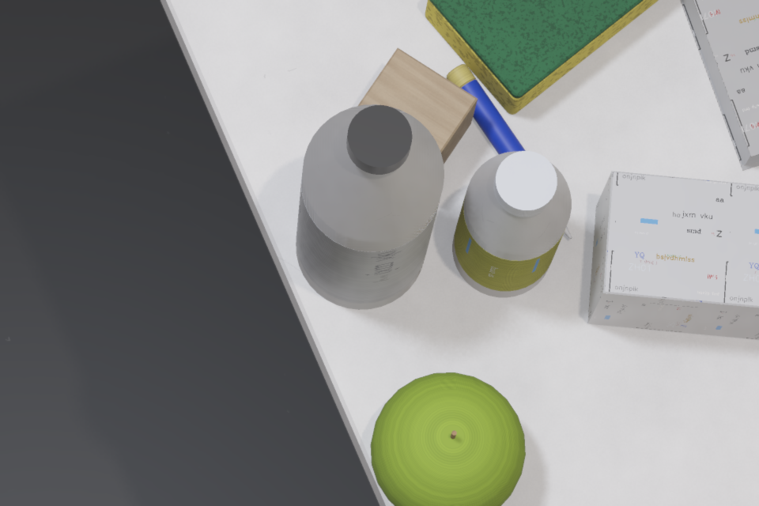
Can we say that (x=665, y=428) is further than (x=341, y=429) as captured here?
No

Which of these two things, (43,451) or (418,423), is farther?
(43,451)

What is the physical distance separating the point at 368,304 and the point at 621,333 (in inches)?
5.30

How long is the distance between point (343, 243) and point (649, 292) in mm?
168

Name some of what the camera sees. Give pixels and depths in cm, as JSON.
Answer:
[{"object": "bottle", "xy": [511, 224], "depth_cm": 157.9}]

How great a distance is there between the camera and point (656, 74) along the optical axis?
172.2cm

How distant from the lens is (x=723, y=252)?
162.5 centimetres

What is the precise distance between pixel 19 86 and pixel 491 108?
0.956m

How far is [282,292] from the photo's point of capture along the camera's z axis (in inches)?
100.76

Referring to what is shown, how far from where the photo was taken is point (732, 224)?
1629mm

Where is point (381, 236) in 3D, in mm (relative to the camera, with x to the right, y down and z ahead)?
(1, -8, 1538)

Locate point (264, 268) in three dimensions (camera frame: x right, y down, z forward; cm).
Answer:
(-9.2, 1.2, 256.3)

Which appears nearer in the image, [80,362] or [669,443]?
[669,443]

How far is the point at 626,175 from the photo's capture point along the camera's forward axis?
163.3 centimetres

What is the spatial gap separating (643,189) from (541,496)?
169mm

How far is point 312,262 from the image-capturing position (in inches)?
64.41

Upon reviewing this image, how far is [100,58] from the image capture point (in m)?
2.598

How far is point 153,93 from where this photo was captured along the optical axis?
8.508ft
